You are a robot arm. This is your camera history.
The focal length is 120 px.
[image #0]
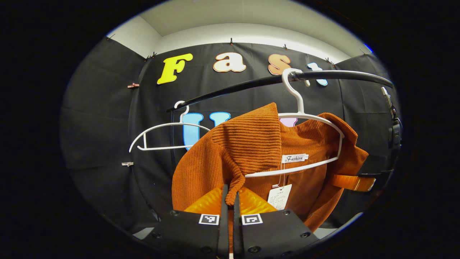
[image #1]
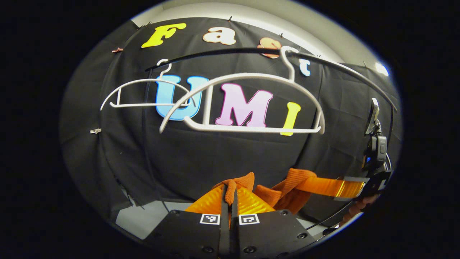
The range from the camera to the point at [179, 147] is 66.3 centimeters.
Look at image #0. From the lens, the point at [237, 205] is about 8.5 centimeters away.
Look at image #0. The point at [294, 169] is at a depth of 17.0 centimeters.
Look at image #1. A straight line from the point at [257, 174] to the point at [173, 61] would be 95.9 centimeters long.
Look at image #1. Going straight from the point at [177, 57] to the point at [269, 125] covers 71.2 centimeters.
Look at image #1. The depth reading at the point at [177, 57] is 25.8 centimeters.
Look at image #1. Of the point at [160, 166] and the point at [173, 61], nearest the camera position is the point at [173, 61].
